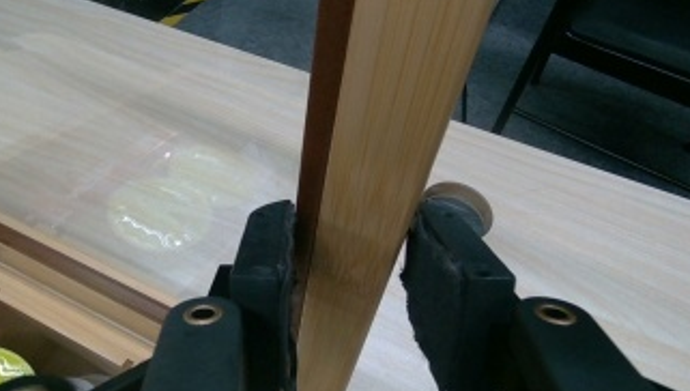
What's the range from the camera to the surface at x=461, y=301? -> 74 mm
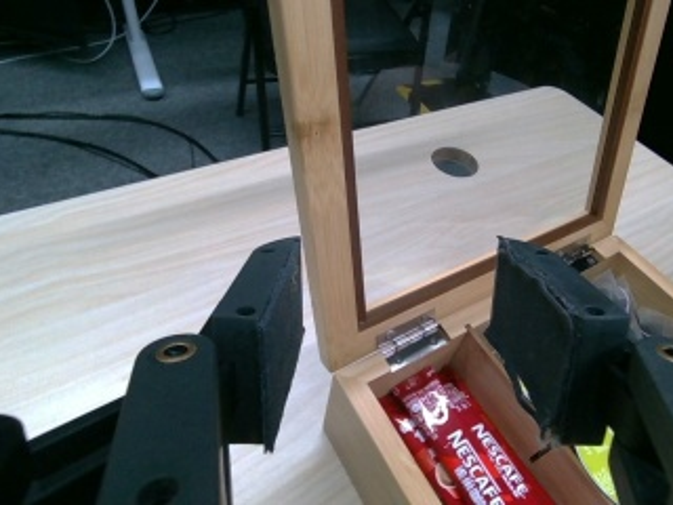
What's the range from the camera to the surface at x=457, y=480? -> 216 mm
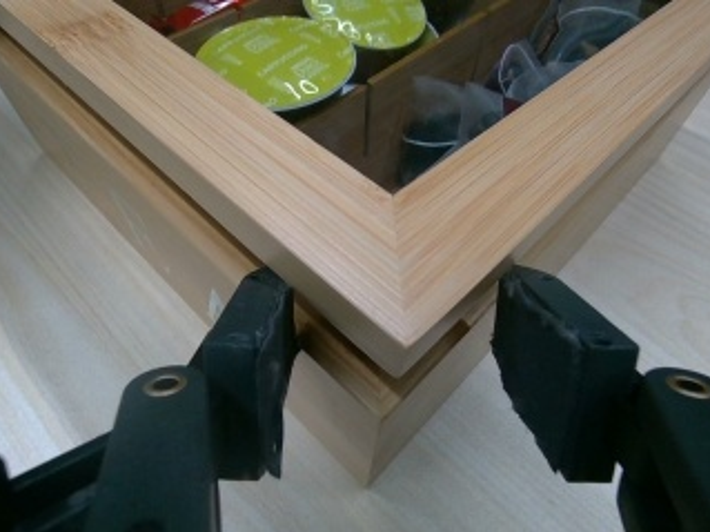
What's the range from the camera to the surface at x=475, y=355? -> 160 mm
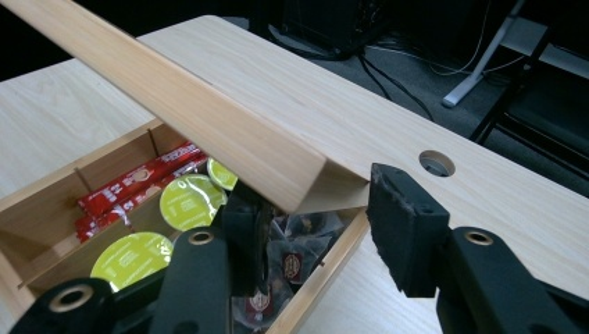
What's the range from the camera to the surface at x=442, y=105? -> 1637 mm
